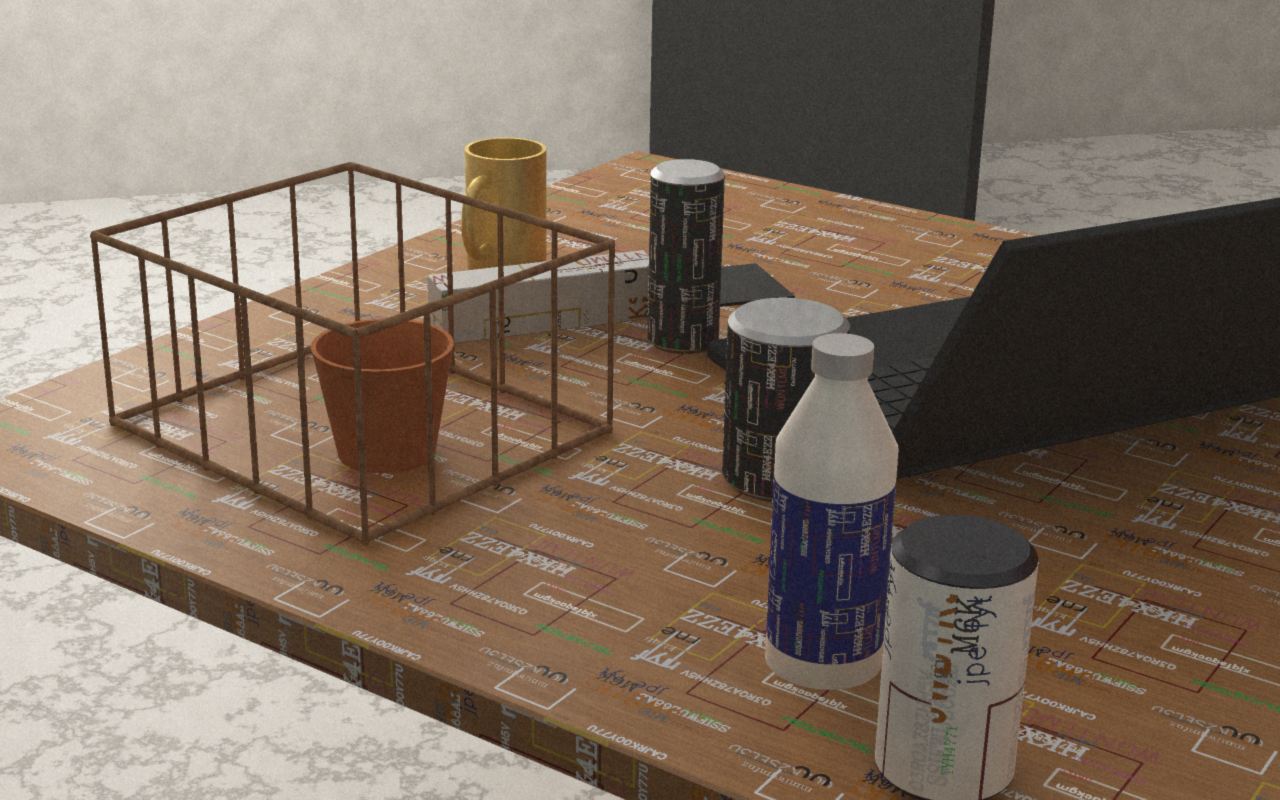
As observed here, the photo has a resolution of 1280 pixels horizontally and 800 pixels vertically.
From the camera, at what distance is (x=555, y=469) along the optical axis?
3.955 feet

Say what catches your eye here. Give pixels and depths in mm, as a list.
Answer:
- bottle (832, 525): 935 mm
- cup (383, 393): 1163 mm

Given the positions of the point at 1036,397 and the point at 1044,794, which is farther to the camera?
the point at 1036,397

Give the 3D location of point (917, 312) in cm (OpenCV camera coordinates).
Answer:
(21.0, -6.6, 144.1)

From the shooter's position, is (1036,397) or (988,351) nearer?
(988,351)

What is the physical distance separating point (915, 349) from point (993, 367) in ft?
0.789

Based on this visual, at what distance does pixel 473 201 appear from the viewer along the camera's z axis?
1.277 m

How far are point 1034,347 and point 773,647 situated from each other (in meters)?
0.274

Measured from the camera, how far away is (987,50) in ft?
11.556

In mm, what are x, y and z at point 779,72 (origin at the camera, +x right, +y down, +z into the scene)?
(275, -646, 3747)

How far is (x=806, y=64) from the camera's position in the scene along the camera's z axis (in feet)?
12.161

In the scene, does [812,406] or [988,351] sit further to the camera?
[988,351]

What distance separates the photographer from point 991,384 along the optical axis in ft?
3.769

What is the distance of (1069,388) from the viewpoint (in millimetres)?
1195

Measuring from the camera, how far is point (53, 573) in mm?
2407

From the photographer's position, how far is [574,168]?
4078 millimetres

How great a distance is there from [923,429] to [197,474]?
1.485 feet

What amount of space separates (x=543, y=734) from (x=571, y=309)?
1.739ft
